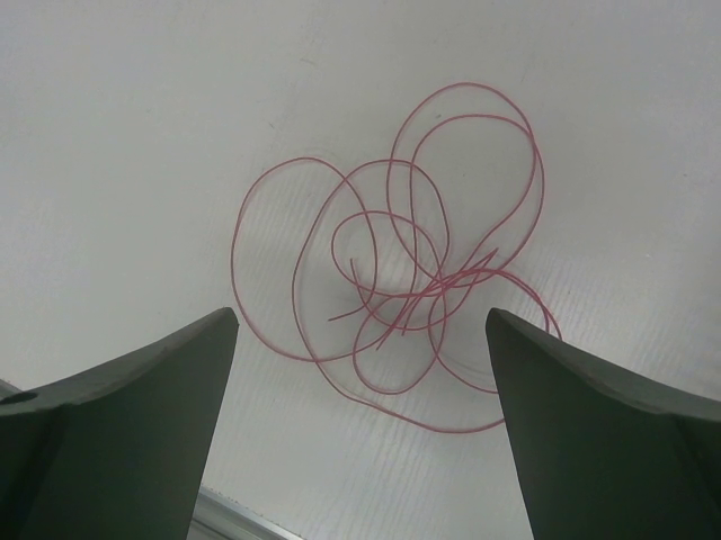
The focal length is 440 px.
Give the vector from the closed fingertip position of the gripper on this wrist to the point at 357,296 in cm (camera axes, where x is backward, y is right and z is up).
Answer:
(-10.3, -0.1, 0.6)

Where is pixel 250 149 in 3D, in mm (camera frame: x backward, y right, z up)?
(-267, -68, 77)

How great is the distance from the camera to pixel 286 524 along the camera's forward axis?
0.854 feet

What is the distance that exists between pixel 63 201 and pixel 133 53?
4.30 inches

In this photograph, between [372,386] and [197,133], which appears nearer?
[372,386]

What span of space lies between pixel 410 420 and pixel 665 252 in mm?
159

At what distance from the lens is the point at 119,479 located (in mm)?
81

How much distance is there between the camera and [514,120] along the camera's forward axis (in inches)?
9.34

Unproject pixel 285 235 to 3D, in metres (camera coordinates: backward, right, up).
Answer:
(-0.261, -0.045, 0.024)

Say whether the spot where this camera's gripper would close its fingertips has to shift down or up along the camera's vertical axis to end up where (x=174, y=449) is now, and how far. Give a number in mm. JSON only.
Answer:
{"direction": "down", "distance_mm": 23}

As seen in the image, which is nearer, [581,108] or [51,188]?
[581,108]

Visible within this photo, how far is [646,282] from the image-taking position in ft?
0.733

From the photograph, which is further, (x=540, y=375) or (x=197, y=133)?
(x=197, y=133)

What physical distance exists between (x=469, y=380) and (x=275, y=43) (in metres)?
0.229

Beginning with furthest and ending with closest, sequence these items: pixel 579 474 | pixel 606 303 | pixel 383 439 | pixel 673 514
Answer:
pixel 383 439, pixel 606 303, pixel 579 474, pixel 673 514

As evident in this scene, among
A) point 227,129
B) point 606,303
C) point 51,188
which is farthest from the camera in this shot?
point 51,188

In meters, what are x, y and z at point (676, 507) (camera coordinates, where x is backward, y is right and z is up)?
(-0.064, 0.046, -0.034)

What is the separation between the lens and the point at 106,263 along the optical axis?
28.6 cm

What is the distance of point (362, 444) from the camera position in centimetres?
25.1

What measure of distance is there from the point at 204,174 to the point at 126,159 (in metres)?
0.058

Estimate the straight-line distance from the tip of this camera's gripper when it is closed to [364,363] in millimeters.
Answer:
107

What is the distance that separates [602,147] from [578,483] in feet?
0.643

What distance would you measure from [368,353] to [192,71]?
208 mm

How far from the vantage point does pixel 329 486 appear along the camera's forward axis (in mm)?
255

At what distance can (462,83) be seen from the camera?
242mm

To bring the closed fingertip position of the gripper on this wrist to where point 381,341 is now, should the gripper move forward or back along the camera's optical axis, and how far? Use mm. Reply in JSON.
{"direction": "forward", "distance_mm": 100}

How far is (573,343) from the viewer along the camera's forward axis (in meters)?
0.230
